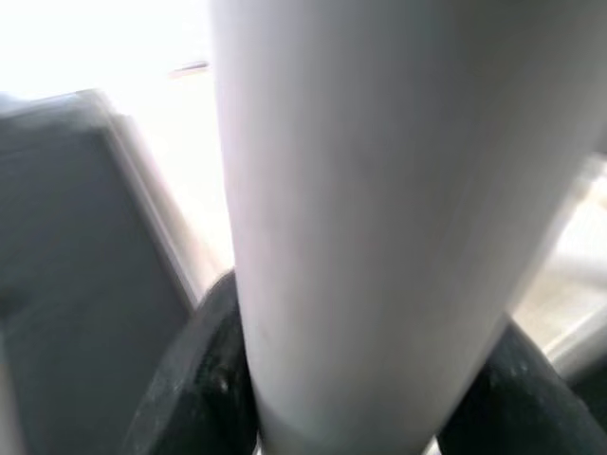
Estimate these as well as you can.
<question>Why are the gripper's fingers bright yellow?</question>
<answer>The gripper's fingers aren't yellow; they are black.</answer>
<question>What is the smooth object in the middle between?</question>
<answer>The black gripper fingers.</answer>
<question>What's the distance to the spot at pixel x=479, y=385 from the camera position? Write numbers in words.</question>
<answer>Six centimetres</answer>
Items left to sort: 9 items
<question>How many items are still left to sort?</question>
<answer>9 items</answer>
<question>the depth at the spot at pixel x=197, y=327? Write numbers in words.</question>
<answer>Six centimetres</answer>
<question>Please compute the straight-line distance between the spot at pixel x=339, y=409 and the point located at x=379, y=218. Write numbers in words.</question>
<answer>Three centimetres</answer>
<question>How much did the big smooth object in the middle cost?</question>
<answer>Can't tell from the photo.</answer>
